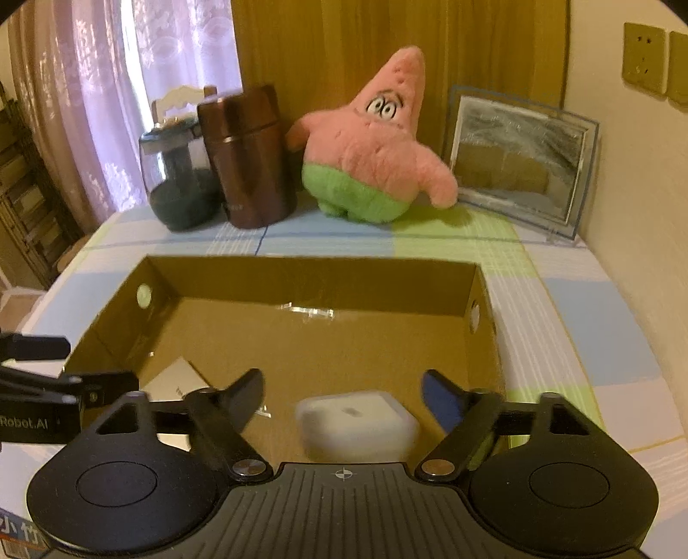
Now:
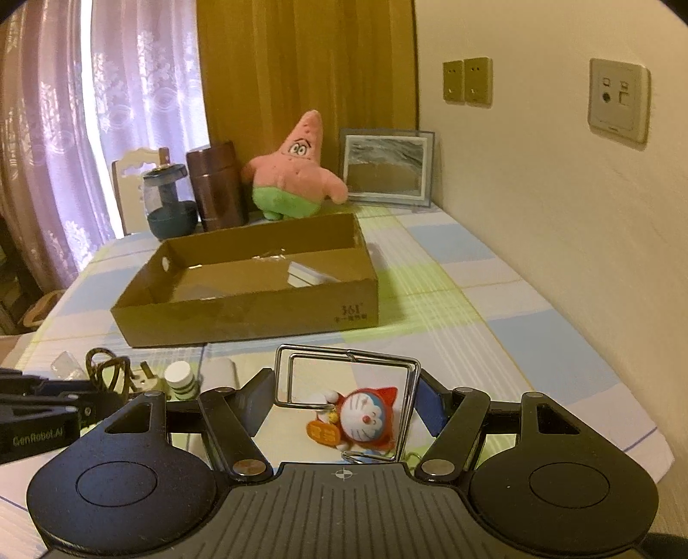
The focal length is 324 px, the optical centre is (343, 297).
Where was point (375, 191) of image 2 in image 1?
[496, 192]
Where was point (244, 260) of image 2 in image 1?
[269, 306]
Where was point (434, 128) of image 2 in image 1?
[598, 116]
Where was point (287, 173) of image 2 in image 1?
[360, 148]
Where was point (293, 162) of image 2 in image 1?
[372, 129]
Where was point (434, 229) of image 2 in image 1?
[583, 290]
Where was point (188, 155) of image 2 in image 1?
[200, 108]
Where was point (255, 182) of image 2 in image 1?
[307, 155]
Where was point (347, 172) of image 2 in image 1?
[456, 152]
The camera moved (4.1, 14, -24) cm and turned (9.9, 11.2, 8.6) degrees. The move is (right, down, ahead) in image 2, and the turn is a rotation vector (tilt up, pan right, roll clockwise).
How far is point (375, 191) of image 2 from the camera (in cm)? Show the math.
Match in image 1: (496, 192)
Lens distortion: too large to triangulate
Estimated depth ≈ 69.3 cm
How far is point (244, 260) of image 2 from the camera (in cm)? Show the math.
Match in image 1: (269, 306)
Lens distortion: small
Corrected for the turn = (269, 306) rotated by (-9.9, -11.2, -8.6) degrees = (203, 383)
Shift in y = 383 − 260 = 123 px
Pixels from centre = 383 − 297 = 86 px
Depth = (focal length × move down − pixels from centre × move ahead) / shift = (324 × 14 − 86 × (-24)) / 123 = (4536 − (-2064)) / 123 = 6600 / 123 = 53.7 cm
